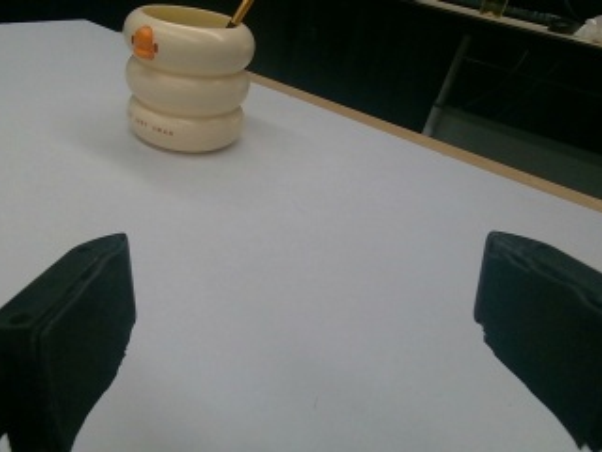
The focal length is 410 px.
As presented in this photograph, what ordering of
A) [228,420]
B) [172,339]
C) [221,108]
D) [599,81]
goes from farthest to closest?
[599,81], [221,108], [172,339], [228,420]

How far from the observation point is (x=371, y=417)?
0.180 metres

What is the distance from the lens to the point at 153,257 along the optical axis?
0.231 meters

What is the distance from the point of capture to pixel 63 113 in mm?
355

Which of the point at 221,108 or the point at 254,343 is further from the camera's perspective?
the point at 221,108

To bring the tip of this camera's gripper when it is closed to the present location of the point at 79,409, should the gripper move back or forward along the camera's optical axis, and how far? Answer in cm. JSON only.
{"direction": "back", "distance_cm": 4.8}

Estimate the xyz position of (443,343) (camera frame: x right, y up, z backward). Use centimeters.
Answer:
(7.6, -6.3, -22.6)

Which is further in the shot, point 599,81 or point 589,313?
point 599,81

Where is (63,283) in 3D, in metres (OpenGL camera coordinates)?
(-0.041, -0.010, -0.066)

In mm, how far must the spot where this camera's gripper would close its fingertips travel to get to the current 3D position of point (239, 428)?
93

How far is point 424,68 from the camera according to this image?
1630 mm

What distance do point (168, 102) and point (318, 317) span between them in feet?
0.658

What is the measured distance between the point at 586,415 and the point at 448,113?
1795mm

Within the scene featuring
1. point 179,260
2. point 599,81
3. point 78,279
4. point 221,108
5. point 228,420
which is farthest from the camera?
point 599,81

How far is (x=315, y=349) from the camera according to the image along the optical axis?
20.3 cm

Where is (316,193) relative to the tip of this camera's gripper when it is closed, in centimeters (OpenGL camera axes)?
(1.2, 3.3, -21.8)

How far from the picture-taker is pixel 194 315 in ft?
0.668

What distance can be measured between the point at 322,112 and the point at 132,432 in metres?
0.415

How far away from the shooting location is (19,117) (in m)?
0.333

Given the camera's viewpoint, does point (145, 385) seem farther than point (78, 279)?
Yes

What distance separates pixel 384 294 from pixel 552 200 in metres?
0.265

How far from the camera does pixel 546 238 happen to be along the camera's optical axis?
1.145ft

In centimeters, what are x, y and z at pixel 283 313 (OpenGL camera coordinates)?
(-1.0, -4.7, -21.8)

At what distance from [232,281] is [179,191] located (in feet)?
0.324

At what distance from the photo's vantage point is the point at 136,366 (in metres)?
0.174

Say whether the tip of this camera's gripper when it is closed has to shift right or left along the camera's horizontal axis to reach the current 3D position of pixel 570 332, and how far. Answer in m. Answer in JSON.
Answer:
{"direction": "right", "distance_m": 0.047}

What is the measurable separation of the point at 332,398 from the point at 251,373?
0.038 metres
